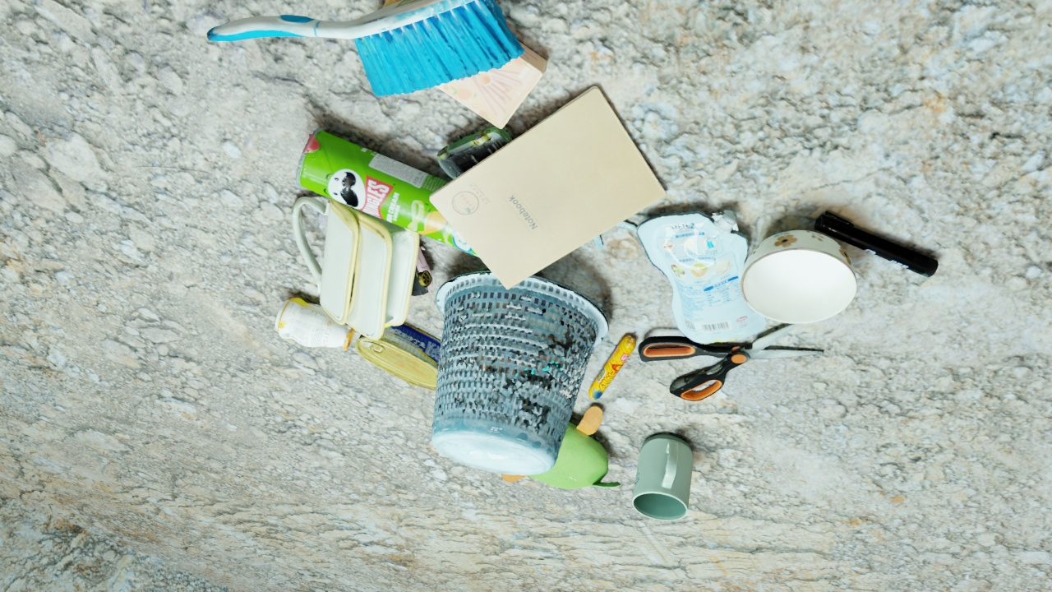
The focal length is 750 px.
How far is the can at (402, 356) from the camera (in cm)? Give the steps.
Edge pixels: (357, 340), (436, 379)
Real span across the line of sight ≈ 13.0 cm
Span in the image = sqrt((436 - 357)^2 + (379 - 340)^2) = 88 px
Distance from the camera = focal length * real span / span in the image = 750 * 13.0 / 88 = 110.8 cm
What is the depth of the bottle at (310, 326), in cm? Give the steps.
Edge pixels: (278, 313), (352, 341)
Real span across the line of sight ≈ 11.6 cm
Span in the image = sqrt((352 - 278)^2 + (341 - 313)^2) = 79 px
Distance from the camera = focal length * real span / span in the image = 750 * 11.6 / 79 = 110.1 cm
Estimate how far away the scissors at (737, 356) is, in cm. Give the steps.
Edge pixels: (639, 354), (822, 350)
Real span across the line of sight ≈ 23.6 cm
Span in the image = sqrt((822 - 639)^2 + (354 - 350)^2) = 183 px
Distance from the camera = focal length * real span / span in the image = 750 * 23.6 / 183 = 96.7 cm
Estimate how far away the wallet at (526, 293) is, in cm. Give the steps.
Edge pixels: (476, 280), (587, 301)
Real span across the line of sight ≈ 14.7 cm
Span in the image = sqrt((587 - 476)^2 + (301 - 280)^2) = 113 px
Distance from the camera = focal length * real span / span in the image = 750 * 14.7 / 113 = 97.6 cm
